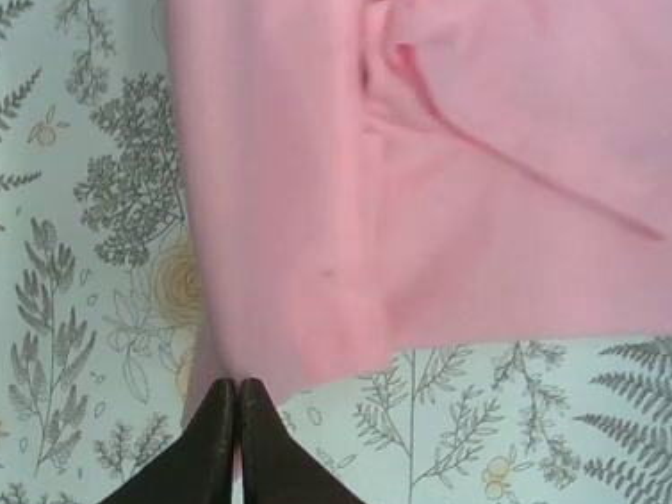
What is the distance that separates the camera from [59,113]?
289 millimetres

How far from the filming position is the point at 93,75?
0.955 ft

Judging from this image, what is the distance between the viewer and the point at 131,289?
292 millimetres

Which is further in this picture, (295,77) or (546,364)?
(546,364)

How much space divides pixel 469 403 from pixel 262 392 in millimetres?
197

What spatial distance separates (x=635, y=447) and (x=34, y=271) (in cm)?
27.4

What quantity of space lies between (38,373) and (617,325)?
25.1 centimetres

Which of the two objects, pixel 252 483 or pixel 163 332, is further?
pixel 163 332

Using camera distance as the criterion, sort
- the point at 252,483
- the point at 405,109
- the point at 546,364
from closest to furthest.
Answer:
the point at 252,483 → the point at 405,109 → the point at 546,364

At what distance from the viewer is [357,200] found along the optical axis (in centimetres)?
28.8

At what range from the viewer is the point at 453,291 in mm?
305

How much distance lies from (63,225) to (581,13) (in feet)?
0.764

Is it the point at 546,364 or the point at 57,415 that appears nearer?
the point at 57,415

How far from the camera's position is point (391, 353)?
0.984 ft

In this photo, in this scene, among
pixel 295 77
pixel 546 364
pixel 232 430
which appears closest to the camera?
pixel 232 430

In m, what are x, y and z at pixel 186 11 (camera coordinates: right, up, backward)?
(-0.055, 0.088, -0.259)

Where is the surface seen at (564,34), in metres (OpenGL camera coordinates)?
(0.092, 0.089, -0.308)

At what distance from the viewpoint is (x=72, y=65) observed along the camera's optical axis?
0.290 m

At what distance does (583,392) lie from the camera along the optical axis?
319mm

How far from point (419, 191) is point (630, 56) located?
10.3 centimetres

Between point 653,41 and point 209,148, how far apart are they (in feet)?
0.626

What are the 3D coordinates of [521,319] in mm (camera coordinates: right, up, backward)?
(78, -30, -311)

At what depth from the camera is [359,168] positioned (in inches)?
11.36
